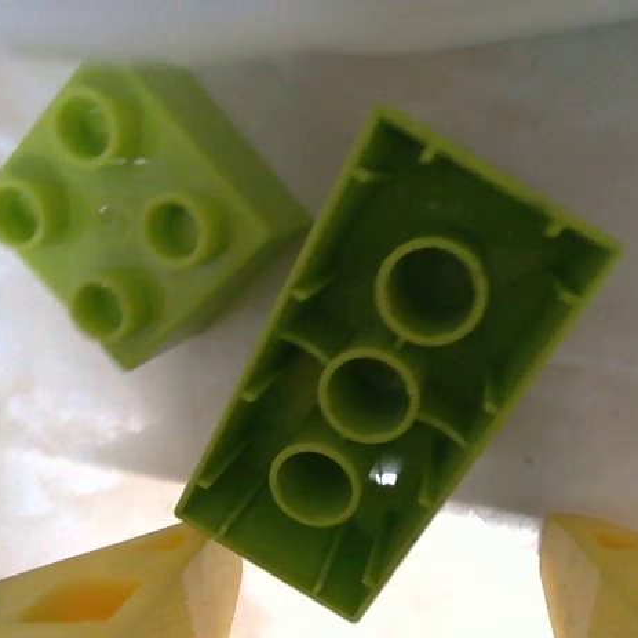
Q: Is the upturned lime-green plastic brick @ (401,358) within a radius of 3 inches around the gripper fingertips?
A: yes
